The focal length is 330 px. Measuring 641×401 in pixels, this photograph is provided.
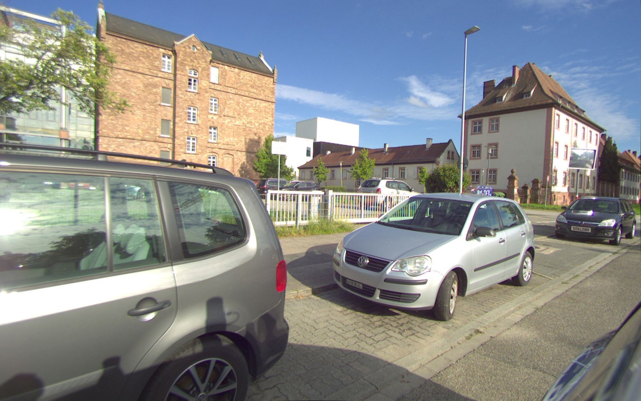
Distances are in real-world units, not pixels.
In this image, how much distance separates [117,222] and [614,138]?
274 feet

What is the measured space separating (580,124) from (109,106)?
55.6 m

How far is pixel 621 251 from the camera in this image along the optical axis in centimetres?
906

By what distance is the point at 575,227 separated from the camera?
11003 millimetres

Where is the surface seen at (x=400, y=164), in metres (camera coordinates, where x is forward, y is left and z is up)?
(55.77, -14.16, 5.13)

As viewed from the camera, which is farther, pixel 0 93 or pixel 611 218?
pixel 611 218

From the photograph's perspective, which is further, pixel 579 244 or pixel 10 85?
pixel 579 244

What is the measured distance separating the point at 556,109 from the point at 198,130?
43.5 m

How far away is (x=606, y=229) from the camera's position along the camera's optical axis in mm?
10367

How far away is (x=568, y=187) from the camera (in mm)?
42383

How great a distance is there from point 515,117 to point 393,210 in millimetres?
44571

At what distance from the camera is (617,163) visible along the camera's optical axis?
61554 mm

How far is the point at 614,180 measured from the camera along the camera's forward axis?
62602 millimetres

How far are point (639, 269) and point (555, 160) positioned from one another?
1533 inches

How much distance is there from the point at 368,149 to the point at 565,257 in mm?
59232

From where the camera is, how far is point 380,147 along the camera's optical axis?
63.6 metres

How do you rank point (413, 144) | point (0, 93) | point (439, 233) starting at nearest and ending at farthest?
point (439, 233) < point (0, 93) < point (413, 144)

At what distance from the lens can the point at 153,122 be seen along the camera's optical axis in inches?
1594

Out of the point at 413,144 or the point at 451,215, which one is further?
the point at 413,144

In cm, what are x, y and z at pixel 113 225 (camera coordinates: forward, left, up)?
(165, 101, -14)

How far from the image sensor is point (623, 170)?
209 feet

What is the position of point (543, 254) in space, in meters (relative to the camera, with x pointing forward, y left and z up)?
(7.85, -5.38, -1.31)

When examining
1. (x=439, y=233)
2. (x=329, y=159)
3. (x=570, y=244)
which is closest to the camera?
(x=439, y=233)
